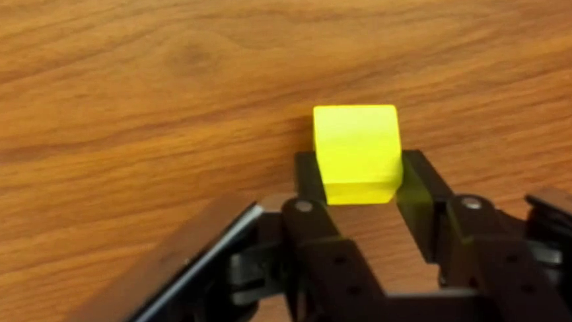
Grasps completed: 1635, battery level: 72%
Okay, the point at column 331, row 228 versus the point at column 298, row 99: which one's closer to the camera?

point at column 331, row 228

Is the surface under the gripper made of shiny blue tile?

No, the surface is brown with a wood grain.

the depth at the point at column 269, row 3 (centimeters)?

18.1

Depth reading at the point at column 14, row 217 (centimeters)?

19.4

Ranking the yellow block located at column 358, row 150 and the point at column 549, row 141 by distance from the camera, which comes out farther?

point at column 549, row 141

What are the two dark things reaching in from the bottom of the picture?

Gripper fingers

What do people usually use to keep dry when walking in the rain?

An umbrella

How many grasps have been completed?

1635 grasps

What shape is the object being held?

It is shaped like a cube.

